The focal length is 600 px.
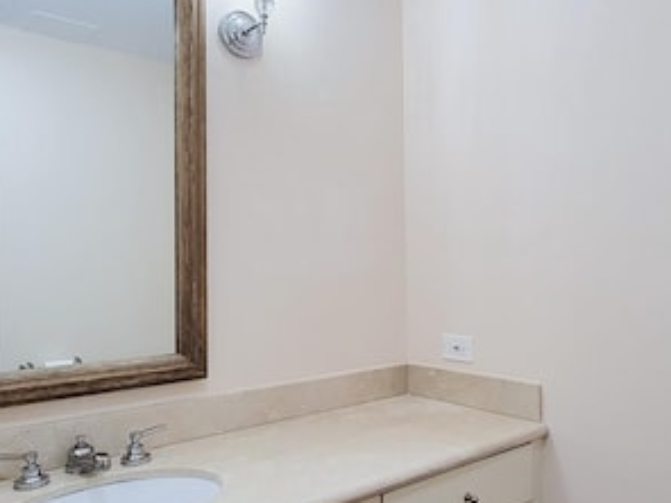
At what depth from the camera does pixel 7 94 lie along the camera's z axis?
58.4 inches

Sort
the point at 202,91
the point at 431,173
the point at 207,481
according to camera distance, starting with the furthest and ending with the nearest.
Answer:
the point at 431,173 → the point at 202,91 → the point at 207,481

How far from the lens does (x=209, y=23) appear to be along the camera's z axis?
1.76 meters

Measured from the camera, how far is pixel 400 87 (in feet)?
7.22

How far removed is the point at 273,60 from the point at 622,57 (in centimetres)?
100

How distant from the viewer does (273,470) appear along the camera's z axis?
1.39m

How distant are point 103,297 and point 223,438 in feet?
1.61

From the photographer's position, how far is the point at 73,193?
5.13ft

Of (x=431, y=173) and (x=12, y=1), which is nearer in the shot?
(x=12, y=1)

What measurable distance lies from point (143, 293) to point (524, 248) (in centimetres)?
108

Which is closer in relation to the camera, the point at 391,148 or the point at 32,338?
the point at 32,338

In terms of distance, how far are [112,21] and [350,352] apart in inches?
46.8

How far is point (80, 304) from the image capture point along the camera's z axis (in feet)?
5.12

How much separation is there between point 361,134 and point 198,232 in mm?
699

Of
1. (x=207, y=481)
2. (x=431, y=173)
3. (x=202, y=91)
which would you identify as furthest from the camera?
(x=431, y=173)

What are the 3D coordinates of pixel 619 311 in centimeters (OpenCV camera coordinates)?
(76, 16, 152)

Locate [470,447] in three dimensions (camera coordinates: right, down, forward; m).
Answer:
(0.35, 0.50, 1.50)

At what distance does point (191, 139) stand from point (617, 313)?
1235mm

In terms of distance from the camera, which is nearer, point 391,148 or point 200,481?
point 200,481

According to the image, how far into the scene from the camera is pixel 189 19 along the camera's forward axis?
170cm

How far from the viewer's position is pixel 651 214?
1460 mm

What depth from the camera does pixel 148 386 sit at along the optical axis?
1607mm

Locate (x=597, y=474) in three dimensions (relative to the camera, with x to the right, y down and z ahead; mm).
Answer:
(715, 605, 1565)
